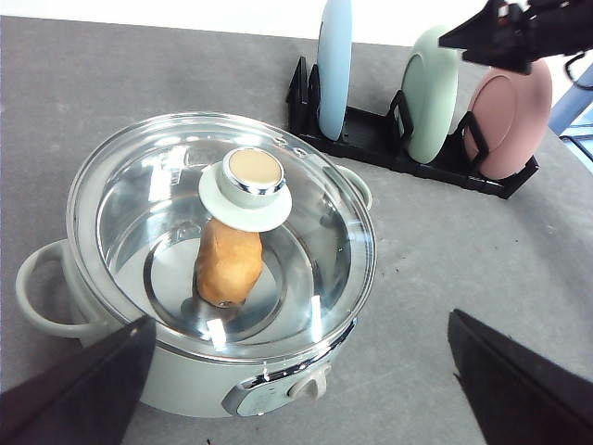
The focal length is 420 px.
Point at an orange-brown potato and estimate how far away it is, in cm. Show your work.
Pixel: (229, 263)
Opposite edges: (198, 258), (260, 271)
Apparent size = √((260 − 198)² + (271 − 258)²) = 63 px
Actual size ≈ 5.6 cm
Depth = focal length × actual size ÷ apparent size = 420 × 5.6 ÷ 63 = 37.3 cm
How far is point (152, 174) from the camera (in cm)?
38.1
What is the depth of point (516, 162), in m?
0.65
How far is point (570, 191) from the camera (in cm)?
83.6
